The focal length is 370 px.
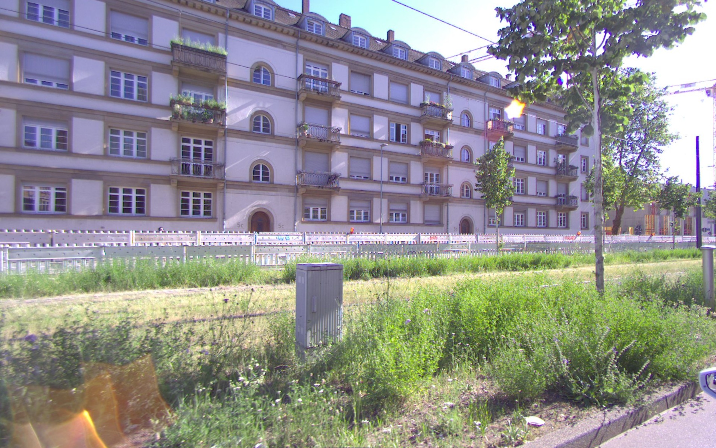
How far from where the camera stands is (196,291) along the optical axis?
29.2 feet

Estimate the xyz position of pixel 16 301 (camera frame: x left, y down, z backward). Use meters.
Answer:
(7.32, 1.52, -7.82)

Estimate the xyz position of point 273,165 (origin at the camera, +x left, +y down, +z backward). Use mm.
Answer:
(5911, -3983, -24881)

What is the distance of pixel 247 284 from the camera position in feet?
34.0

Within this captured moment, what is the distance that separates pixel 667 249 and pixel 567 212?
1574 centimetres

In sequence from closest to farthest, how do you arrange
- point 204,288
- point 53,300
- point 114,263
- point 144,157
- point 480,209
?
point 53,300 < point 204,288 < point 114,263 < point 144,157 < point 480,209

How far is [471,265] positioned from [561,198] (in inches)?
1257

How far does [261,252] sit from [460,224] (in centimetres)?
2430

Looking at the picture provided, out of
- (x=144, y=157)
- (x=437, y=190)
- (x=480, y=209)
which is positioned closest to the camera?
(x=144, y=157)

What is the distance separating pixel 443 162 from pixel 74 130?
85.1 feet

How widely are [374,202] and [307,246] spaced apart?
15.1 m

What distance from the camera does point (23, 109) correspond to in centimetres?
1858

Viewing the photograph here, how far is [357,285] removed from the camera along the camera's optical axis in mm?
9101

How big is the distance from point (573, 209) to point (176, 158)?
134 feet

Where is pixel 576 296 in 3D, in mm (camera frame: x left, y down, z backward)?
(-2800, 869, -4770)

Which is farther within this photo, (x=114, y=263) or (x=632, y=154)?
(x=632, y=154)

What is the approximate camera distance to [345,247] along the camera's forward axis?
49.9 ft

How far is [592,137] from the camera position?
5.06 metres

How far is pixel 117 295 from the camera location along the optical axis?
8.10m

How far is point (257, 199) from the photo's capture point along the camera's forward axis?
2431 centimetres

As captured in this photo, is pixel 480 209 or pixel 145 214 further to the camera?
pixel 480 209

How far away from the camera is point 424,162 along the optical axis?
103 ft

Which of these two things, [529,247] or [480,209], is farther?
[480,209]
